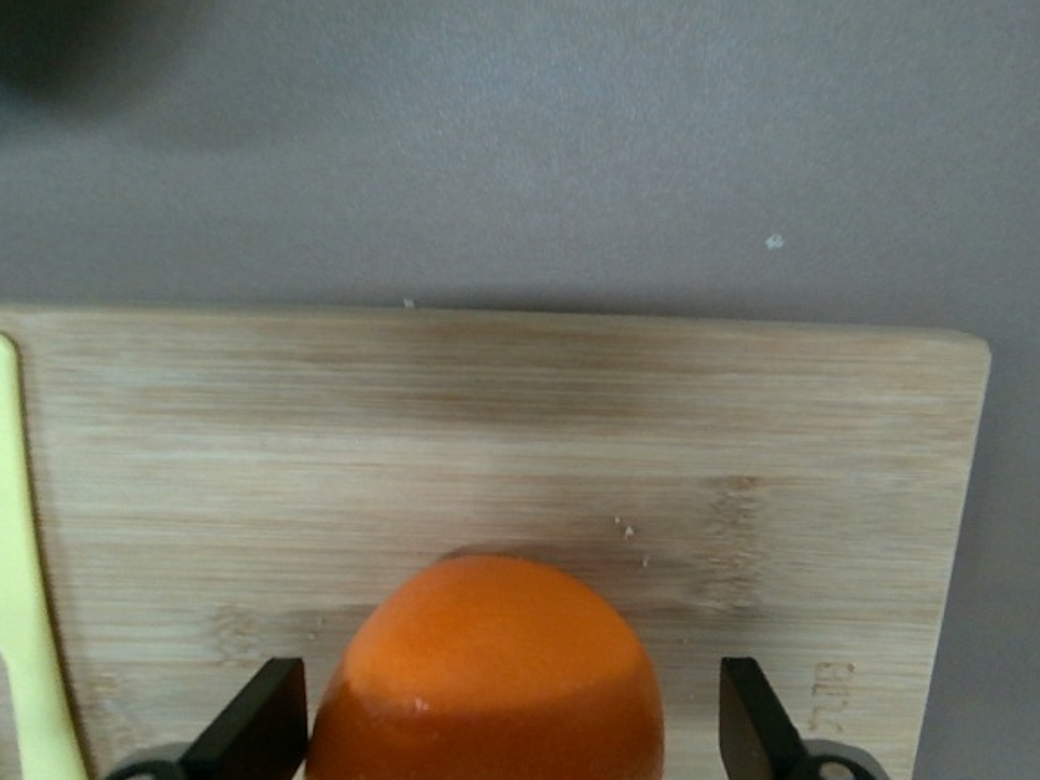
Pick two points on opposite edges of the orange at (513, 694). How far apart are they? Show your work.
True size ~ 6.6 cm
Endpoints: (326, 694), (659, 694)
Size in the image = 659 - 326 = 333 px
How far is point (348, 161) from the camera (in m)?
0.160
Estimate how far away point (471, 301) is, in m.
0.167
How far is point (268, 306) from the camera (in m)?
0.167
